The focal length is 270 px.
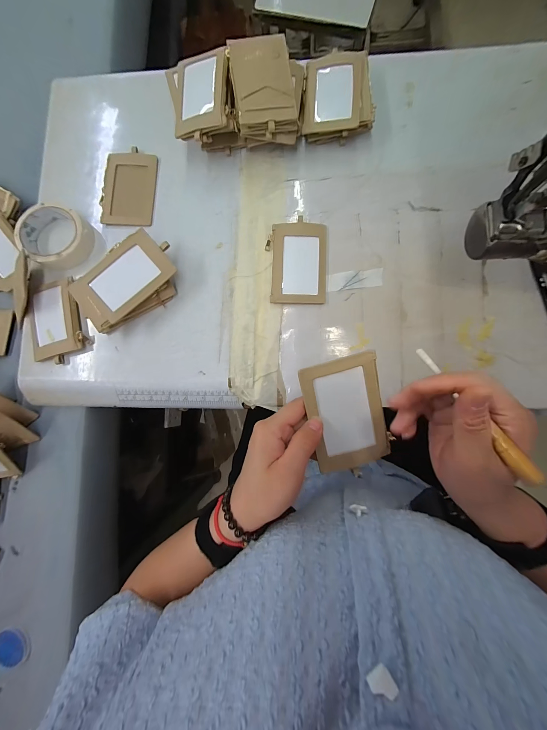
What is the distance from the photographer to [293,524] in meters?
0.244

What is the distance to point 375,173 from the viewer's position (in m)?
0.368

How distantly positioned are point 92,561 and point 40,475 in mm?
152

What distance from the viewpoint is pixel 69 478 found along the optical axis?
402mm

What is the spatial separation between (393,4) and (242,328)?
5.721 ft

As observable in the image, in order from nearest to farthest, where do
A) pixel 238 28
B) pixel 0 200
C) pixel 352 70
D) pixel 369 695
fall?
pixel 369 695 → pixel 352 70 → pixel 0 200 → pixel 238 28

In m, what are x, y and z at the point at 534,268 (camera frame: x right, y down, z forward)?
(0.332, -0.123, 0.340)

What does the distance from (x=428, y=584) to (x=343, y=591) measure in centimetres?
6.1

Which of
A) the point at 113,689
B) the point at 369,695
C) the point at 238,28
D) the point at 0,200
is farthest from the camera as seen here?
the point at 238,28

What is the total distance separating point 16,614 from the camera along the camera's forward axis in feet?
1.256

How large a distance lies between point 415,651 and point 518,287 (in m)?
0.396

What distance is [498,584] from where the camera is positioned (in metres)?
0.187

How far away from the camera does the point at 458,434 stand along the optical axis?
18.7 centimetres

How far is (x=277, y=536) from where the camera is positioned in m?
0.234

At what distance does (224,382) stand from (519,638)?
32.7 centimetres

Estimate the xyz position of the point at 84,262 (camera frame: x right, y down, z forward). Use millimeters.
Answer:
(-279, -151, 395)

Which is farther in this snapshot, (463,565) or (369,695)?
(463,565)

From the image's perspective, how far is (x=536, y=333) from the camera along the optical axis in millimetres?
335

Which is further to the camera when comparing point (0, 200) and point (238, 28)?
point (238, 28)

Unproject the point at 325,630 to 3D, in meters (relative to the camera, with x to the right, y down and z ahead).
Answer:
(0.035, 0.177, 0.179)

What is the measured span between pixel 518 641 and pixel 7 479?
607 mm

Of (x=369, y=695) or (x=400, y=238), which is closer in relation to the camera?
(x=369, y=695)

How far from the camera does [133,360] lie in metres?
0.370
